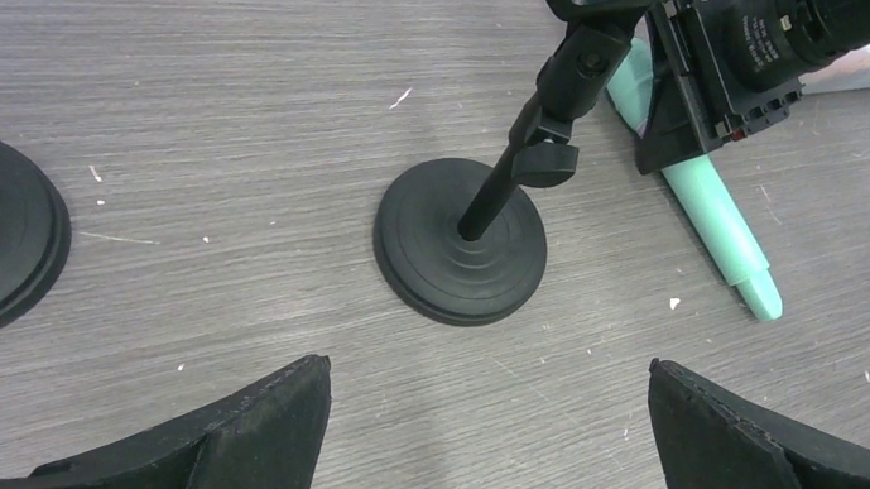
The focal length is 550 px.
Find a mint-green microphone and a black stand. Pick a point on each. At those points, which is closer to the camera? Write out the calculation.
Mint-green microphone: pixel (703, 197), depth ≈ 39.6 cm
Black stand: pixel (15, 217), depth ≈ 26.1 cm
Compare the depths: 26.1 < 39.6
Closer: black stand
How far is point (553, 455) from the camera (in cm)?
32.9
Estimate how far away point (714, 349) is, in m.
0.392
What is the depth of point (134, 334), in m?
0.277
